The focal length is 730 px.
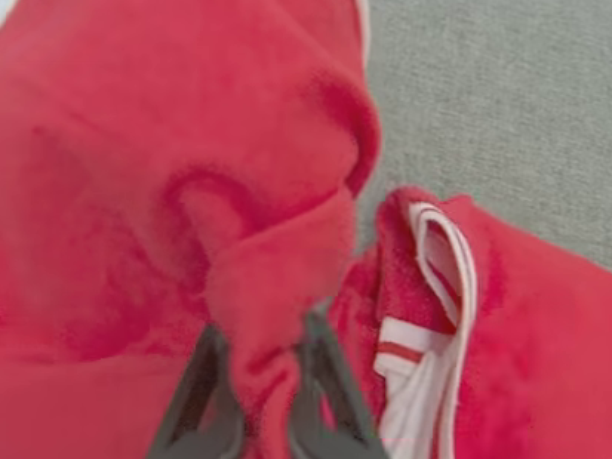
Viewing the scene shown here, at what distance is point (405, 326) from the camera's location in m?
0.200

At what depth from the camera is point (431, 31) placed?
0.282 metres

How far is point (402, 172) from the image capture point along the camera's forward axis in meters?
0.247

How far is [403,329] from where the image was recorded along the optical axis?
200 mm

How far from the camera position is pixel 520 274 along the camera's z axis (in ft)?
0.682

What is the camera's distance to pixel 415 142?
25.5cm

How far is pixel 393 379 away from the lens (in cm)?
19.6

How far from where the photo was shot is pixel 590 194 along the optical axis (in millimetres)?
266
